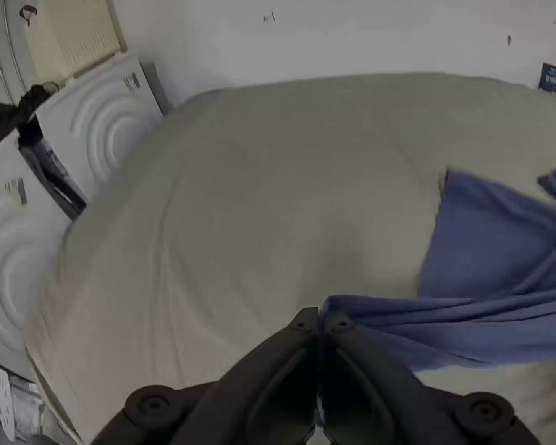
(1) How far off is the spot at (464, 163) from the spot at (135, 130)? Use inches. Leave out the unit.
Solution: 43.7
(2) please estimate depth for the spot at (445, 67)
Use inches. Leave out the unit.
Solution: 25.0
(3) What's the camera's distance to the spot at (464, 163)? Use inches. Leave out the unit.
Solution: 11.6
(4) Could you estimate how far the spot at (449, 109) is from the camera? Use inches. Leave out the unit.
Solution: 16.6
